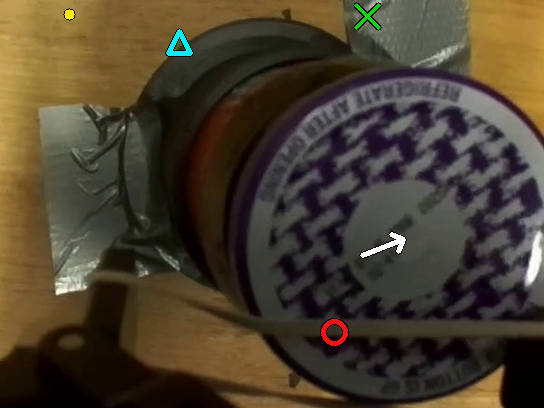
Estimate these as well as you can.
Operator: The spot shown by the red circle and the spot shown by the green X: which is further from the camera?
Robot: The spot shown by the green X.
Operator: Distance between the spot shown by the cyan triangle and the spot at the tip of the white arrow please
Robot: 14.7 cm.
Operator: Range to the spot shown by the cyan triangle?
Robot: 25.1 cm.
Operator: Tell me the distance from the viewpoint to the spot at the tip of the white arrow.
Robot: 13.3 cm.
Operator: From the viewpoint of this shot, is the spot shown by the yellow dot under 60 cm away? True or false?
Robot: True.
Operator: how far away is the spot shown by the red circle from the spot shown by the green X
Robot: 16.5 cm.
